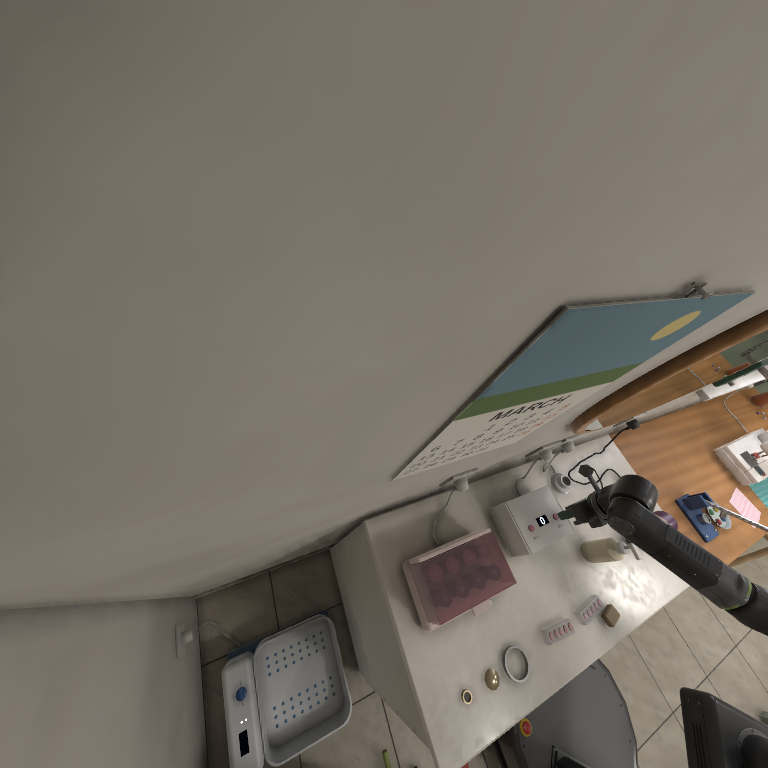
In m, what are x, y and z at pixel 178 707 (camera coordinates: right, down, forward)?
(-0.587, 0.925, 0.903)

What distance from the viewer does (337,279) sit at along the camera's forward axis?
0.12 m

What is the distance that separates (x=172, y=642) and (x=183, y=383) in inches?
48.58

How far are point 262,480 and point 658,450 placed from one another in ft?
5.61

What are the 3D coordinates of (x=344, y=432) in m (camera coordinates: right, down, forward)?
(-0.034, 0.042, 0.271)

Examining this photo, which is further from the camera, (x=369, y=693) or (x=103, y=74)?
(x=369, y=693)

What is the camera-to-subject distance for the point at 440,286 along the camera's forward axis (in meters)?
0.15

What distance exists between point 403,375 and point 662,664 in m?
2.50

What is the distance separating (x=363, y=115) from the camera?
0.265ft

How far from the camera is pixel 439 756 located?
65.7 cm

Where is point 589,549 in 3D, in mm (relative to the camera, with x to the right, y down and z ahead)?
(621, 500, 955)

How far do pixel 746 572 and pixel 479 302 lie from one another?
3298mm

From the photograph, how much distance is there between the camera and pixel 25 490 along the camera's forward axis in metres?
0.18

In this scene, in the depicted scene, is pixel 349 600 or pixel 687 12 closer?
pixel 687 12

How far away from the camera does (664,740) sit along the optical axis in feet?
4.81

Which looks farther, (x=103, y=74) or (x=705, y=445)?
(x=705, y=445)

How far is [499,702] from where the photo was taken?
732 millimetres

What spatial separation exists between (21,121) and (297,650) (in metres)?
1.66

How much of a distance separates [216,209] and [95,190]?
1.01 inches

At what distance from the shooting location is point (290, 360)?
0.16 metres

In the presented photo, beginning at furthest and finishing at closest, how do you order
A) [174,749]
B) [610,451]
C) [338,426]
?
[610,451] > [174,749] > [338,426]

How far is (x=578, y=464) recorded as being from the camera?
1.16m

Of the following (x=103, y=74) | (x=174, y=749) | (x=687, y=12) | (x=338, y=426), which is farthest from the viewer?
(x=174, y=749)
